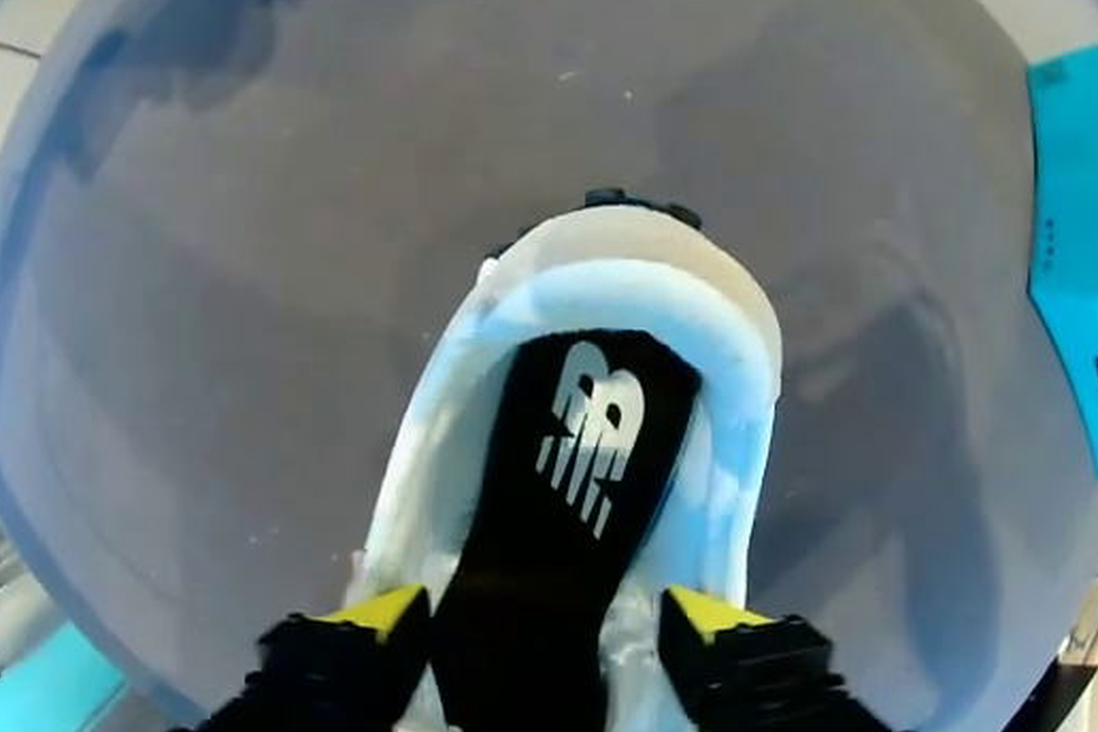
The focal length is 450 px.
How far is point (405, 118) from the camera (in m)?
0.15
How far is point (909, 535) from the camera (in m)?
0.20
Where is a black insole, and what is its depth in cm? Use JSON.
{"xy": [594, 411], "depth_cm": 13.6}
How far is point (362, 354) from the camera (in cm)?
17.3
